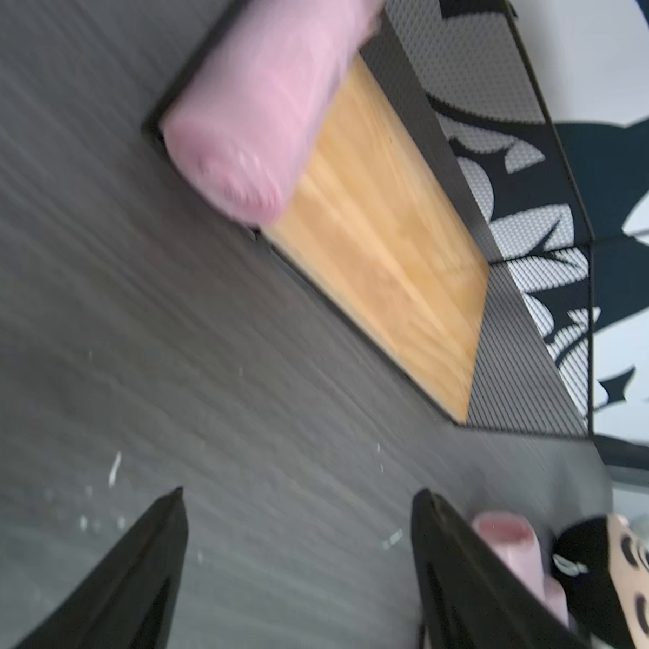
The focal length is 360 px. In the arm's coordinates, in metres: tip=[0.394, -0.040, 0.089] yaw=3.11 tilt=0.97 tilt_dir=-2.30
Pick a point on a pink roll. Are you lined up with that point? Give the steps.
Pink roll: at (241, 125)
Spot straight below the gripper: (173, 476)
Gap right in the image ≈ -0.009 m (measured in the arm's xy plane; from this camera angle, the point appears right of the landing spot)
Gap up in the image ≈ 0.116 m
Image right, in the arm's axes = (cos(yaw), sin(yaw)) = (cos(3.11), sin(3.11)) = (-1.000, 0.032)
Image up, in the arm's axes = (-sin(yaw), cos(yaw)) = (-0.032, -1.000)
Move = gap right · image right + gap up · image up = -0.009 · (-1.000, 0.032) + 0.116 · (-0.032, -1.000) = (0.005, -0.116) m
New position = tip + move = (0.394, -0.040) + (0.005, -0.116) = (0.399, -0.156) m
Length of the move = √(0.005² + (-0.116)²) = 0.116 m
Lined up (within 0.02 m)? 0.116 ≥ 0.02, so no
